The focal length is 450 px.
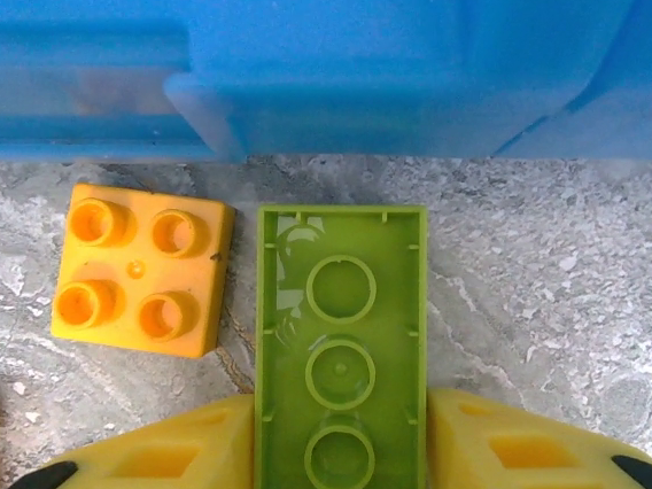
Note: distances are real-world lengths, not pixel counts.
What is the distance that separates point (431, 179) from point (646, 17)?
0.060 m

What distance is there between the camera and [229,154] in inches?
3.08

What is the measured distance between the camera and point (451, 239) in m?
0.096

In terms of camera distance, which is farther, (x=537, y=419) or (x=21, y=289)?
(x=21, y=289)

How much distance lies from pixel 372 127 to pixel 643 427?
3.45 inches

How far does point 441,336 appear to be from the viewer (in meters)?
0.095

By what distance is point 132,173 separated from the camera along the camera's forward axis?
0.100 meters

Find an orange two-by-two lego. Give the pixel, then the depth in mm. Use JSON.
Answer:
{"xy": [139, 285], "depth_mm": 90}

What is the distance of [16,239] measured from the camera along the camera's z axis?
10.1 cm

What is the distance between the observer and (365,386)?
85 mm

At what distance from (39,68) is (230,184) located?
0.173 feet

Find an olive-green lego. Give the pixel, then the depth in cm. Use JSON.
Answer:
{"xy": [339, 358], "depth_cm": 8.7}

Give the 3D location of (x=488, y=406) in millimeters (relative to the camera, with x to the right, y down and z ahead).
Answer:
(29, 29, 80)

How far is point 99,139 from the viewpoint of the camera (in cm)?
7.3

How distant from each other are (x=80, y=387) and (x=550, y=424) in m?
0.095

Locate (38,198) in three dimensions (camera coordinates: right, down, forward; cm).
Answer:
(-6.5, -1.0, 10.2)

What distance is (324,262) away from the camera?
85 millimetres

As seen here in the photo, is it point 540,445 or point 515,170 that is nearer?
point 540,445
